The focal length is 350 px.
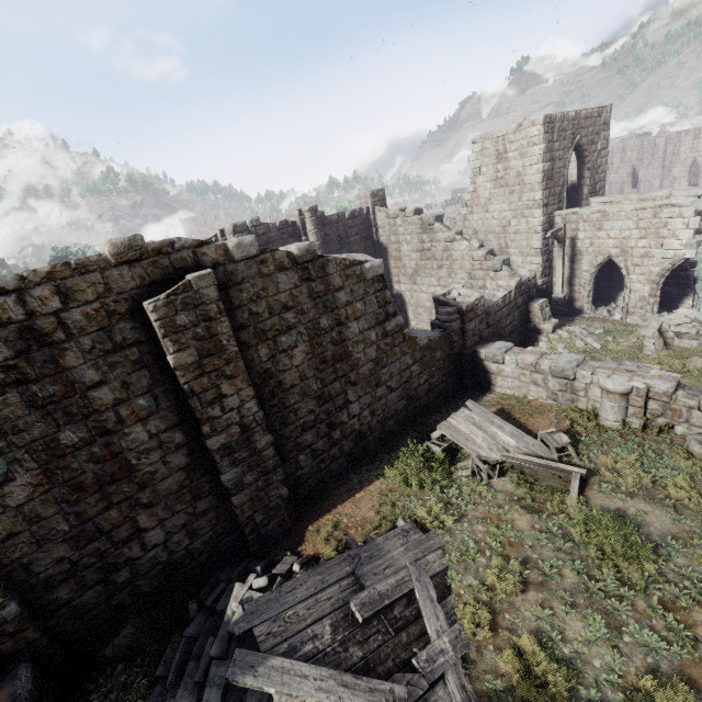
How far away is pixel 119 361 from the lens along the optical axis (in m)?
6.49

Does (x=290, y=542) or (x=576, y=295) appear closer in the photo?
(x=290, y=542)

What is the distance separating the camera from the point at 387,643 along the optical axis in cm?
570

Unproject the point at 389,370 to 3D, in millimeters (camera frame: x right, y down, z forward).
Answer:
(1239, 611, 11172)

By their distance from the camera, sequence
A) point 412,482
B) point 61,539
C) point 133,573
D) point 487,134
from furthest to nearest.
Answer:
1. point 487,134
2. point 412,482
3. point 133,573
4. point 61,539

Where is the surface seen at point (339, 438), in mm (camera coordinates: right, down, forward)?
(-339, 2570, 10344)

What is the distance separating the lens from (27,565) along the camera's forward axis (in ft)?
20.6

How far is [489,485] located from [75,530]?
29.8 feet

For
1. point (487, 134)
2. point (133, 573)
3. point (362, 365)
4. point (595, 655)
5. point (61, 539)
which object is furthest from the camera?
point (487, 134)

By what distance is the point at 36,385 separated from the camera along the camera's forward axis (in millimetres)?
5820

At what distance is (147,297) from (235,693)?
22.4ft

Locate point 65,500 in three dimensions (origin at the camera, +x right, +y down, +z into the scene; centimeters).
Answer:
(-521, 273, 640)

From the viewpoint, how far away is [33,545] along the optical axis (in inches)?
246

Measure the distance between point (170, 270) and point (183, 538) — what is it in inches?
233

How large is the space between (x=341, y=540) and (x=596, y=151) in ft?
76.4

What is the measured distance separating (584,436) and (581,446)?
0.60m

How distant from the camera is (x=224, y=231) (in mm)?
15930

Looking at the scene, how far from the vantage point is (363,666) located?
5.34 m

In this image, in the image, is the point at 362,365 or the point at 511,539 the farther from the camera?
the point at 362,365

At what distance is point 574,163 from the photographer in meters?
21.1

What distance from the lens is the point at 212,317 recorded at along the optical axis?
23.0ft

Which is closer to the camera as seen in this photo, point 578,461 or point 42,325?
point 42,325

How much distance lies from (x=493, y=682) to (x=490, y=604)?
1199 mm
